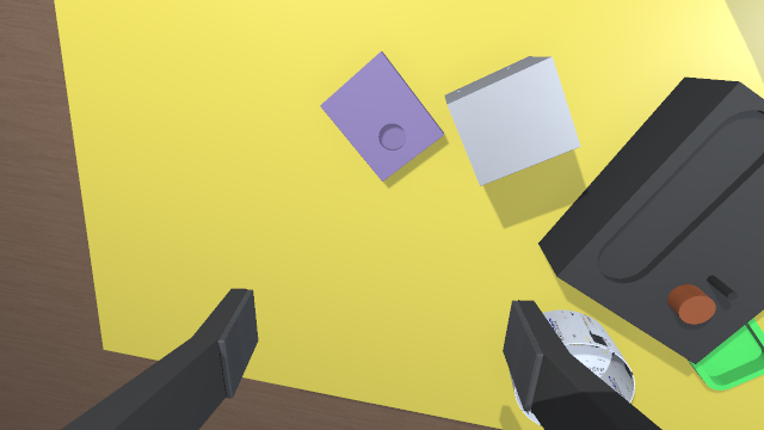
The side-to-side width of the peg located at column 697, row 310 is 30 mm.
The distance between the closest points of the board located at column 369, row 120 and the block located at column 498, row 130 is 15 mm.
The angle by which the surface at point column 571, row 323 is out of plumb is 1°.
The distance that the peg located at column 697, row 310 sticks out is 20 mm.
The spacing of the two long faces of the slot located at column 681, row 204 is 52 mm.
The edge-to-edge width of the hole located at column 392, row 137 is 29 mm.
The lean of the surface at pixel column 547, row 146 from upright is 90°.
